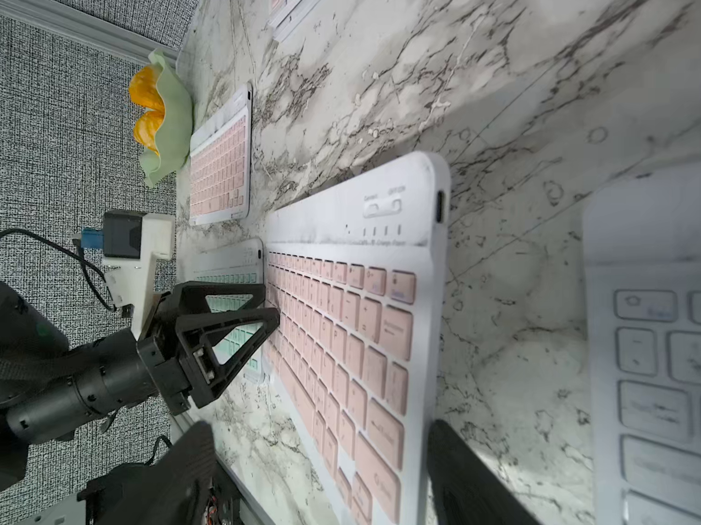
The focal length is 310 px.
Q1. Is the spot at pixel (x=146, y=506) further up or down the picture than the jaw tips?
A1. Down.

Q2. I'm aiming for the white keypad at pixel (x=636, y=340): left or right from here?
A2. Right.

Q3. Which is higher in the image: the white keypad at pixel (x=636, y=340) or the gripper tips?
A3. The white keypad at pixel (x=636, y=340).

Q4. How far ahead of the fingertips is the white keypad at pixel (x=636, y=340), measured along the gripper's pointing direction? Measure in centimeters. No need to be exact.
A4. 2 centimeters.

